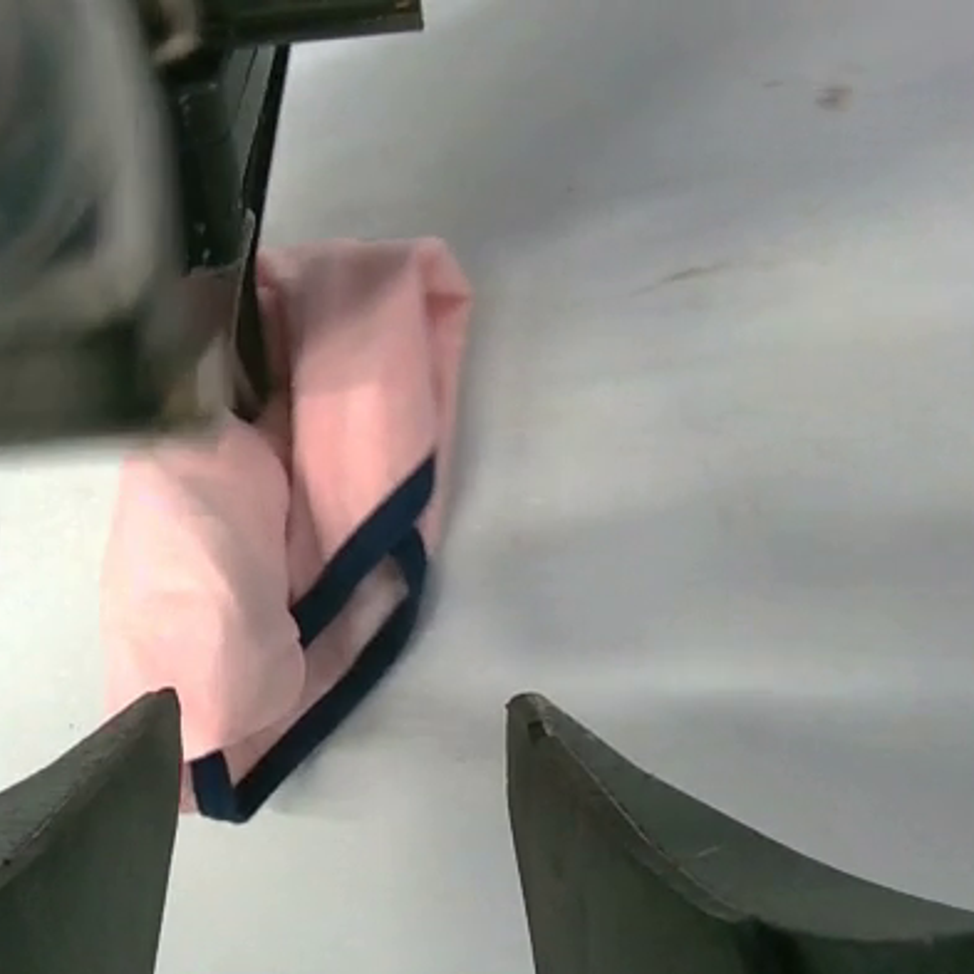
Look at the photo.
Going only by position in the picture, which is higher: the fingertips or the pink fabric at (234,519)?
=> the pink fabric at (234,519)
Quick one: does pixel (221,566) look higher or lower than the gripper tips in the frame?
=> higher
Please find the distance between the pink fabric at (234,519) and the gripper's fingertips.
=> approx 2.0 in
